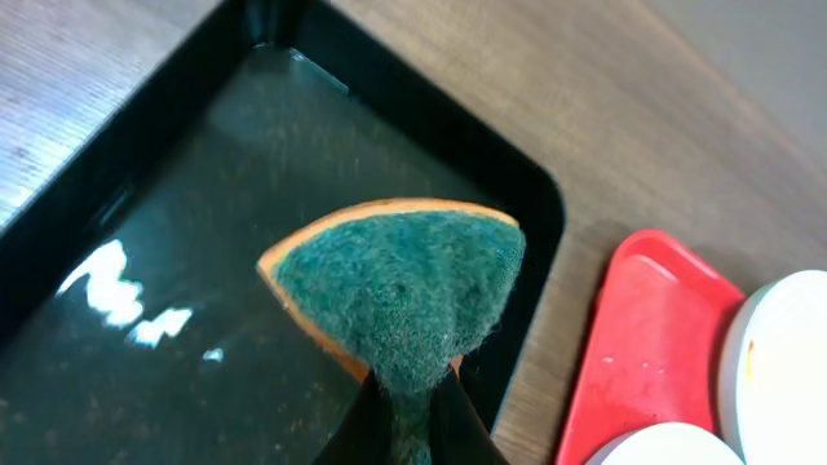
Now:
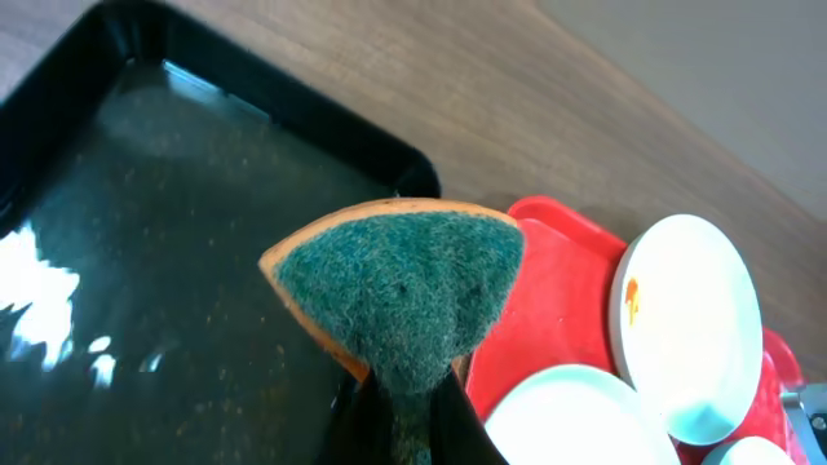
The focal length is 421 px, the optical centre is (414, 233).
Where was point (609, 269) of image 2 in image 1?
[722, 320]
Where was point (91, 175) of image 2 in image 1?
[208, 160]
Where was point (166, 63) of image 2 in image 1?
[293, 51]
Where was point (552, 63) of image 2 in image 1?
[674, 84]
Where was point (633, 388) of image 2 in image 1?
[743, 459]
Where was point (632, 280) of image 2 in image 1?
[751, 338]
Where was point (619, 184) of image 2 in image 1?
[736, 224]
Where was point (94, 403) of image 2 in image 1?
[189, 403]
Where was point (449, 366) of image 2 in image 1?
on the gripper
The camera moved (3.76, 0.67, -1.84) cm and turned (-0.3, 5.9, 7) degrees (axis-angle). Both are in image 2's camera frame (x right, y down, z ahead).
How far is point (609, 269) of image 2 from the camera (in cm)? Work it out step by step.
Same point in image 1: (722, 320)
Lens distortion: small
Corrected for the turn = (722, 320) rotated by (0.3, -5.9, -7) degrees = (667, 279)
Disparity in x = 667 − 609 = 58 px
Pixels from centre = 667 − 414 = 253 px
Depth = (focal length × move right − pixels from centre × move ahead) ÷ disparity = (421 × 3.76 − 253 × (-1.84)) ÷ 58 = (1582.96 − (-465.52)) ÷ 58 = 2048.48 ÷ 58 = 35.3 cm
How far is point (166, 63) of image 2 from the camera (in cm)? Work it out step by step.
Same point in image 1: (293, 51)
Lens distortion: small
Corrected for the turn = (293, 51) rotated by (0.3, -5.9, -7) degrees = (222, 61)
Disparity in x = 222 − 166 = 56 px
Pixels from centre = 222 − 414 = -192 px
Depth = (focal length × move right − pixels from centre × move ahead) ÷ disparity = (421 × 3.76 − (-192) × (-1.84)) ÷ 56 = (1582.96 − 353.28) ÷ 56 = 1229.68 ÷ 56 = 22.0 cm
